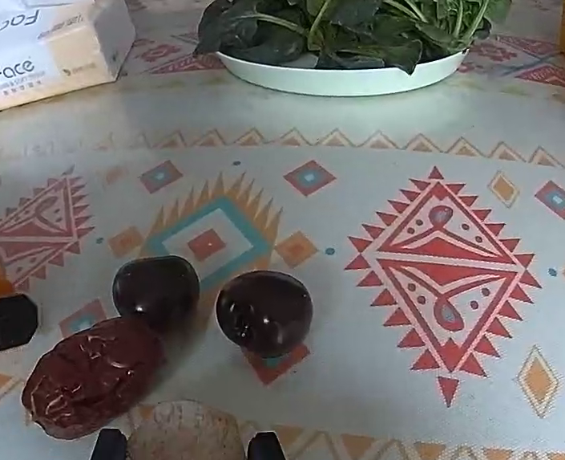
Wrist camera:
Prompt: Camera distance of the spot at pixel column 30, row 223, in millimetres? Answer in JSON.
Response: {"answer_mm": 218}

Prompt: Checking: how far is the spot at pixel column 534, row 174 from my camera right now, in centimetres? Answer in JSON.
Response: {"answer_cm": 21.0}

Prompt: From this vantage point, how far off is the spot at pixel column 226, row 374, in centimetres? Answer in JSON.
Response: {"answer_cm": 14.8}

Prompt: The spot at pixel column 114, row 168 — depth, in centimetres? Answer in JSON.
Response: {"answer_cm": 24.3}

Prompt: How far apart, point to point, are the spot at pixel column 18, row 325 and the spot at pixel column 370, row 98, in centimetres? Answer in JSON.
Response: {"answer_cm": 21.2}

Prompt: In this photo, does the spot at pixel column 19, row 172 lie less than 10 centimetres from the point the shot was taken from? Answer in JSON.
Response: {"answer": false}

